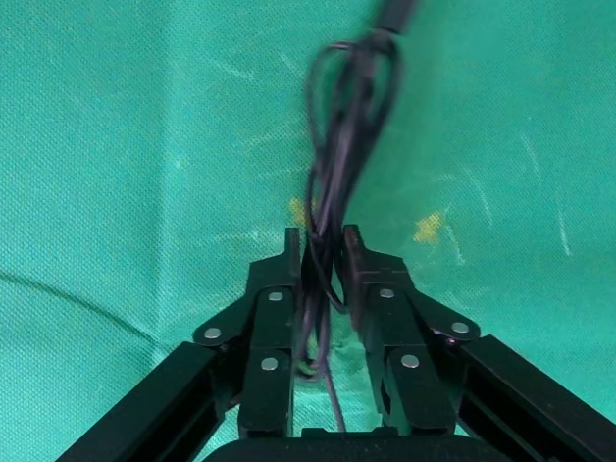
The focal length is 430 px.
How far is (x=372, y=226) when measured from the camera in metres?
0.181

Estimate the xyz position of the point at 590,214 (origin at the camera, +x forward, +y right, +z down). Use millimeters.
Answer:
(205, 134, -8)

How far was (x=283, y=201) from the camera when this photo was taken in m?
0.171

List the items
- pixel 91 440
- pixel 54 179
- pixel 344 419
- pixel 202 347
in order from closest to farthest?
pixel 91 440
pixel 202 347
pixel 54 179
pixel 344 419

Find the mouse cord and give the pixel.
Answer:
[338,163]

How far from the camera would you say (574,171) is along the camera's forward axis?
0.200 meters

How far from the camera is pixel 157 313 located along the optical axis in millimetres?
164

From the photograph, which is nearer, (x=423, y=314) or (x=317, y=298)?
(x=423, y=314)

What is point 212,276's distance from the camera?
6.60 inches

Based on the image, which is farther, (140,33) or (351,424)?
(351,424)

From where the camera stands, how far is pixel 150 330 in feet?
0.540

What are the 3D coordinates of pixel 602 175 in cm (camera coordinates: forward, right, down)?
(20.4, 13.9, -2.6)

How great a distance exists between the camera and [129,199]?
15.7 centimetres

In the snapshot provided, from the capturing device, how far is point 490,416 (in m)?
0.089

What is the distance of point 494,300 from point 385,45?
0.122 meters

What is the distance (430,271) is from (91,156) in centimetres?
14.4

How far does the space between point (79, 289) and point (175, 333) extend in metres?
0.039

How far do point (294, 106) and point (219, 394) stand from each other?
0.113m
